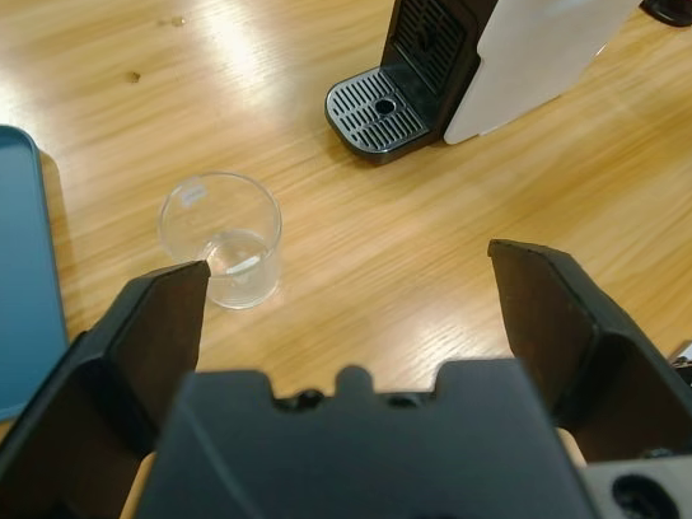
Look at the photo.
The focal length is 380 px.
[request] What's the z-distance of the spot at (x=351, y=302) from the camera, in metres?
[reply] 0.31 m
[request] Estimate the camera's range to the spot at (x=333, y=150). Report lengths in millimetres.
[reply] 364 mm
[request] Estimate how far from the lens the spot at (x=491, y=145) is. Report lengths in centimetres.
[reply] 39 cm
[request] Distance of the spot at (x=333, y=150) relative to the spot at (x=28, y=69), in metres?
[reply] 0.29 m
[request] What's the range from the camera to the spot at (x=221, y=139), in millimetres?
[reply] 352 mm
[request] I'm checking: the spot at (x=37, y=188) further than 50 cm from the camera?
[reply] No
